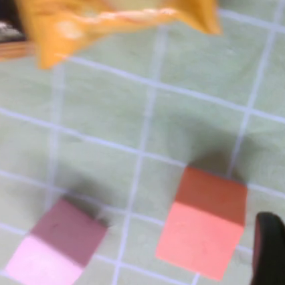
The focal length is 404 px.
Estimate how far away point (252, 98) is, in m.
0.19
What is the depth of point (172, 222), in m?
0.18
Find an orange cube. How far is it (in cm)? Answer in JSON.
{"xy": [204, 221], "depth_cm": 18.1}
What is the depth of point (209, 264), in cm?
19.1
